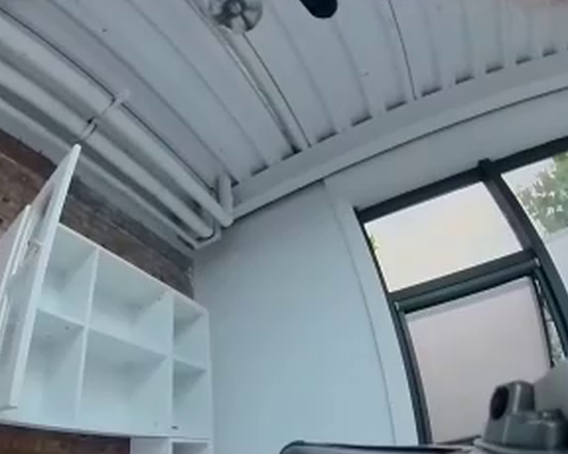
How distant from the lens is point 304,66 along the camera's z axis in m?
1.740

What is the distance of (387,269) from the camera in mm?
1979

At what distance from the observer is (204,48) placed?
5.019 feet

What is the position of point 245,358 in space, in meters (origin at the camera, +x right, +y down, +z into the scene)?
(-0.186, 0.722, 1.563)

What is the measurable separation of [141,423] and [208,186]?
1.698 m

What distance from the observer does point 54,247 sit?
863 mm

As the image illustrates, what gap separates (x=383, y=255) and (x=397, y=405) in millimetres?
1022

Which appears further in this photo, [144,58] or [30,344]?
[144,58]

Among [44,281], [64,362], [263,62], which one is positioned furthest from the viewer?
[263,62]

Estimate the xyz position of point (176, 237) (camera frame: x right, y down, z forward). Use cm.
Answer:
(-74.0, 5.3, 204.1)

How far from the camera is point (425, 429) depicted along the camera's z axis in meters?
1.301

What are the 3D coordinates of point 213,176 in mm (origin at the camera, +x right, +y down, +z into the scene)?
(-479, -371, 2169)

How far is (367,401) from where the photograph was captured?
4.104 ft

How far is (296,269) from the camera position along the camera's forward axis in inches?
71.38

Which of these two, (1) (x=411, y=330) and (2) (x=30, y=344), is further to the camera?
(1) (x=411, y=330)

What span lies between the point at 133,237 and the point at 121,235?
0.098 metres

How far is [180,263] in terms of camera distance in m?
2.044

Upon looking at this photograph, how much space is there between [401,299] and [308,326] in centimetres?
58.4

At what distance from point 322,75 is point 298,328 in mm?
1420

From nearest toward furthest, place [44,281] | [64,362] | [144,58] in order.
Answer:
1. [64,362]
2. [44,281]
3. [144,58]

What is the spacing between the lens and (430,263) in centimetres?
192.5

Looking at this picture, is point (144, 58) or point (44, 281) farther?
point (144, 58)

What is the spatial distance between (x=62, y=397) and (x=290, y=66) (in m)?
1.902
